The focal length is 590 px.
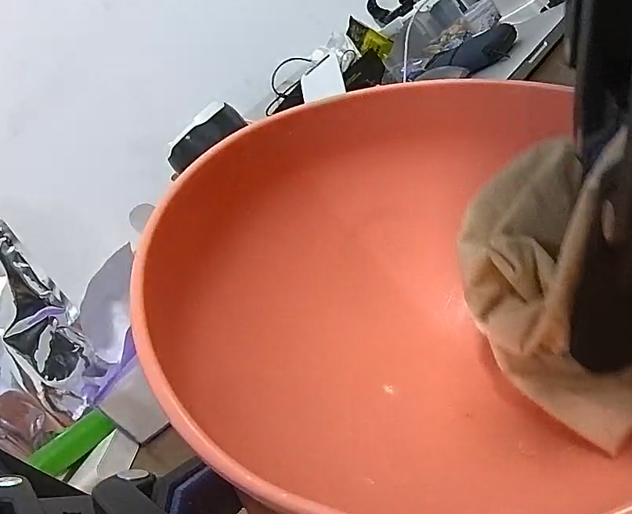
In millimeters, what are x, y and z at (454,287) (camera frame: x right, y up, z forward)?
(39, -9, 165)

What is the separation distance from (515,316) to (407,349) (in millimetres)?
35

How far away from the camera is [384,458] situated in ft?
0.415

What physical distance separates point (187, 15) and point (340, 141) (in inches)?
28.59

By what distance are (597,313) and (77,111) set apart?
0.750 m

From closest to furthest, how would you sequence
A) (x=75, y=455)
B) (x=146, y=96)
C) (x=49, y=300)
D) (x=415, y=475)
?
1. (x=415, y=475)
2. (x=75, y=455)
3. (x=49, y=300)
4. (x=146, y=96)

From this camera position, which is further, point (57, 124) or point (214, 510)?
point (57, 124)

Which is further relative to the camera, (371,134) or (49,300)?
(49,300)

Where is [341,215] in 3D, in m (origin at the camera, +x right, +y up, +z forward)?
(0.007, 0.012, 0.169)

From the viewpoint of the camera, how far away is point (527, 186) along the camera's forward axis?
0.141 meters

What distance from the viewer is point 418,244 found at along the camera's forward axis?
0.169m

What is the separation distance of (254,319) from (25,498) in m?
0.074

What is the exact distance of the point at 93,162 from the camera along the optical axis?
2.390 ft

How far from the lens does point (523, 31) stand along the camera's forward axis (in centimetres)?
66.6

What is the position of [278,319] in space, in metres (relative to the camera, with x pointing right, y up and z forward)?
(-0.010, -0.016, 0.150)

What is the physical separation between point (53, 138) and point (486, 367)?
70.7 centimetres

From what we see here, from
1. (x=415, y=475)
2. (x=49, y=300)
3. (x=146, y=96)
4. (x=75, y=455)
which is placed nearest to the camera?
(x=415, y=475)

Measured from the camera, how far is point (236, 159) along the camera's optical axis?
0.155 metres

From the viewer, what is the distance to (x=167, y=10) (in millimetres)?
780

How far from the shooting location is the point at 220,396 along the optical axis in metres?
0.123

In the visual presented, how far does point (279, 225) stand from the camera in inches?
6.40

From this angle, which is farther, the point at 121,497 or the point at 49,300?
the point at 49,300

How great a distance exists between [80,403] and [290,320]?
565 mm
